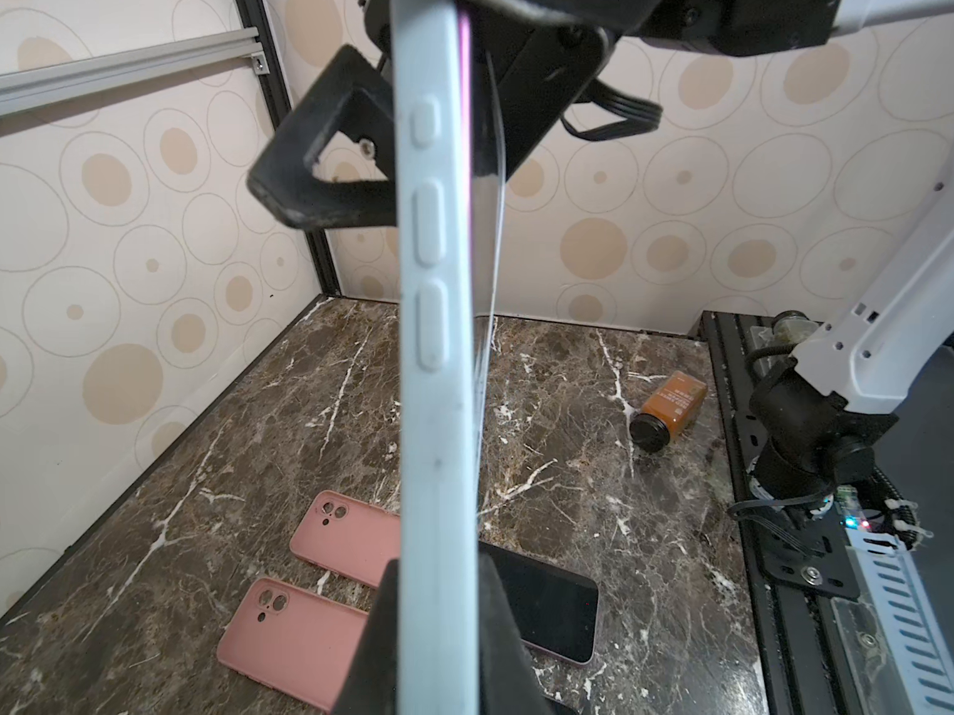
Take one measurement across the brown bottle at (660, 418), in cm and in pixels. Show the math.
True size ≈ 10.8 cm
Edge pixels: (640, 446), (693, 377)
Size in the image = √((693 − 640)² + (446 − 377)²) = 87 px
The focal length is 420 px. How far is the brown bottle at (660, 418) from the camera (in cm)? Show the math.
Distance from the camera = focal length × true size ÷ size in the image = 420 × 10.8 ÷ 87 = 52.1 cm
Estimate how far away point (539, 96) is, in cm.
12.6
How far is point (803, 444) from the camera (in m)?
0.361
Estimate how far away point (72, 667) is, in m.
0.407
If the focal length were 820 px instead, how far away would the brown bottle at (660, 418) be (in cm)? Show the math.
Distance from the camera = focal length × true size ÷ size in the image = 820 × 10.8 ÷ 87 = 101.8 cm
